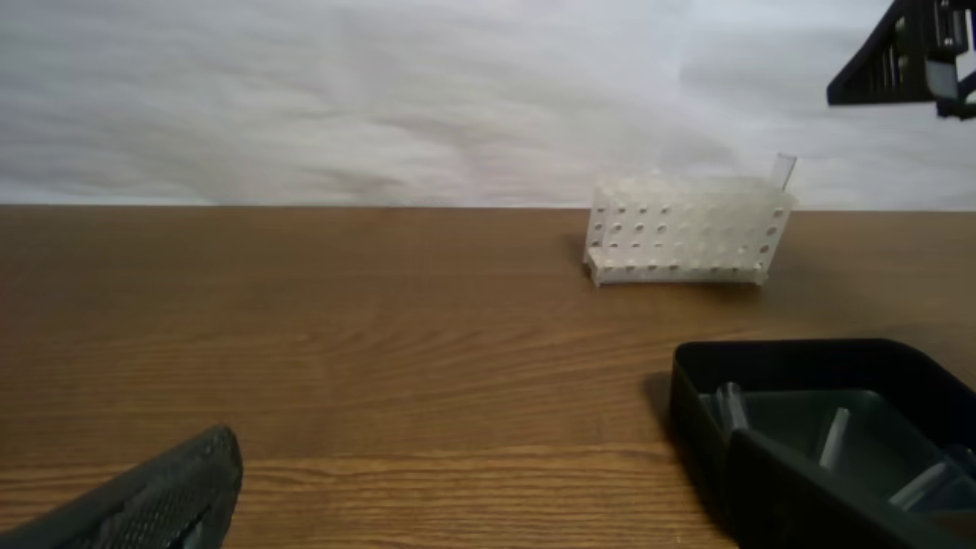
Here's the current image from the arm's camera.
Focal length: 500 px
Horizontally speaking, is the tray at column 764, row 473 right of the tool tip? Yes
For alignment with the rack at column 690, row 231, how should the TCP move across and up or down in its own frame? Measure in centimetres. You'd move 17.7 cm right and 9.7 cm down.
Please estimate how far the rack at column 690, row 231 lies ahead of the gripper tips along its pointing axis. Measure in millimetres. 378 mm in the pointing direction.
